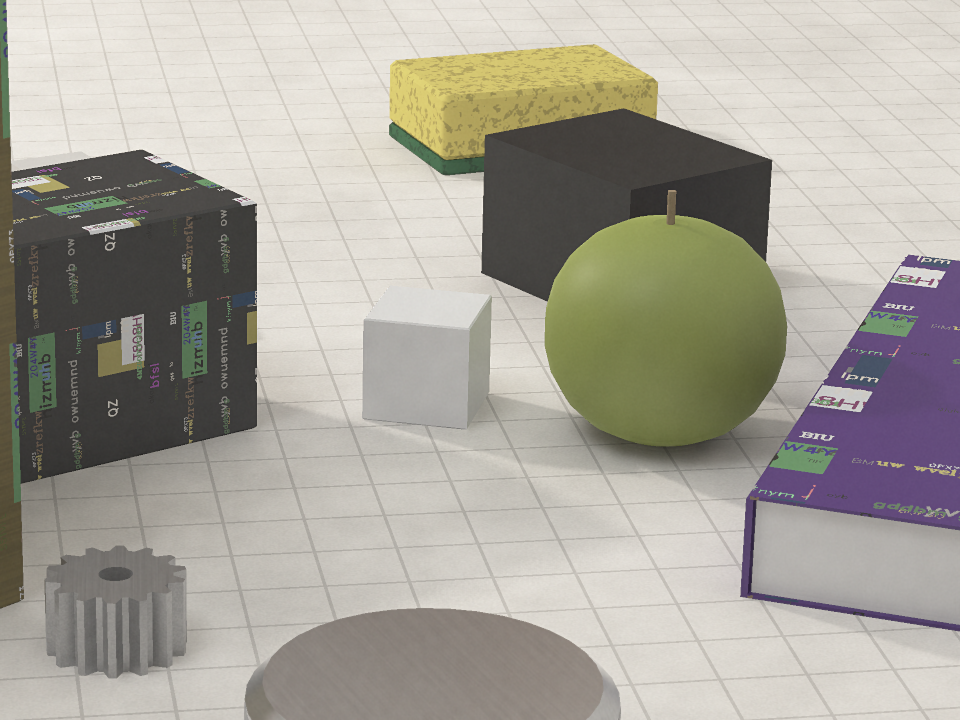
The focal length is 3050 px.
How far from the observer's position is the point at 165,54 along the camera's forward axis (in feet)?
4.401

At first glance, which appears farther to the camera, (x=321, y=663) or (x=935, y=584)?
(x=935, y=584)

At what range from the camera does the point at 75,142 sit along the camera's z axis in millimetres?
1209

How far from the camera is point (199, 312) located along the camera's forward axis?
2.949 ft

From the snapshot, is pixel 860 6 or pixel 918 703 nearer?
pixel 918 703

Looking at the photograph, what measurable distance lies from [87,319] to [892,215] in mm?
382

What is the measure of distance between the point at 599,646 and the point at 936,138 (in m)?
0.511

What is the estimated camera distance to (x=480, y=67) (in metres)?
1.210

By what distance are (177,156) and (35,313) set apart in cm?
33.7

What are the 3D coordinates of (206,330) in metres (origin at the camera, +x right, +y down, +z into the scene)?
(-0.081, -0.009, 0.902)

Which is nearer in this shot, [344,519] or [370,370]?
[344,519]

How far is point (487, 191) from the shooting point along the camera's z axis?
1.057m

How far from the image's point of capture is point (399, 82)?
1.209m

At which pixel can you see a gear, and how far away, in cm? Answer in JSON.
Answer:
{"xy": [116, 611], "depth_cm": 75.7}

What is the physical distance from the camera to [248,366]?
3.004 ft

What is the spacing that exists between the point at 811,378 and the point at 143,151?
22.5 cm

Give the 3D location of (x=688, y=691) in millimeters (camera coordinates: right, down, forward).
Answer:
(52, 83, 764)

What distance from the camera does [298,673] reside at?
689 mm

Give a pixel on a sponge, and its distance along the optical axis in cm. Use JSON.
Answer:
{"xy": [505, 97], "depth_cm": 117.6}
